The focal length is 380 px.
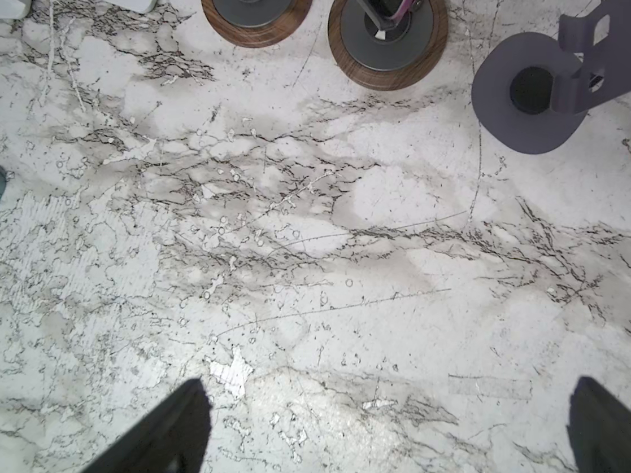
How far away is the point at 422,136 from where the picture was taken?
27.1 centimetres

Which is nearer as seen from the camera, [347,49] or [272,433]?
[347,49]

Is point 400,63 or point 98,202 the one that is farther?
point 98,202

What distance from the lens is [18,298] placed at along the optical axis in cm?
36.3

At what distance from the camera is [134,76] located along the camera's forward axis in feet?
1.103

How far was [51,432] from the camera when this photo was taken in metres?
0.356

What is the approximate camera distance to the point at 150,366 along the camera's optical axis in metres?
0.333

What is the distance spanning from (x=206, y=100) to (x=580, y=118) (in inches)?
11.40

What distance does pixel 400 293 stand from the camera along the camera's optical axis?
0.279m

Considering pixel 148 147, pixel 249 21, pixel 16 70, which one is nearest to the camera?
pixel 249 21

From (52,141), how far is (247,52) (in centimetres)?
17.9

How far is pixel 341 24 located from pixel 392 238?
0.158 m

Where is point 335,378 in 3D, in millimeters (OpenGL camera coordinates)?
(18, -96, -294)

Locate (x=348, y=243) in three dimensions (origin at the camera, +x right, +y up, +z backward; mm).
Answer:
(27, -4, -289)

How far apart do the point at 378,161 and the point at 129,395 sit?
9.98 inches

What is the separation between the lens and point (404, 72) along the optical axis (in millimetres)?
265

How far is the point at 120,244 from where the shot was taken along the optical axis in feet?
1.112

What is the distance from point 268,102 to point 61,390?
0.265 m

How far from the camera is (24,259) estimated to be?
14.25 inches

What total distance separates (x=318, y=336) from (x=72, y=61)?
299mm

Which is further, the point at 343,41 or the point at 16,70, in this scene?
the point at 16,70

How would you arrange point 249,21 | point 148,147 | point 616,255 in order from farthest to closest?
1. point 148,147
2. point 249,21
3. point 616,255

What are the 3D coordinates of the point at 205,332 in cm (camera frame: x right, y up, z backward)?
(-7.9, -6.6, -32.1)
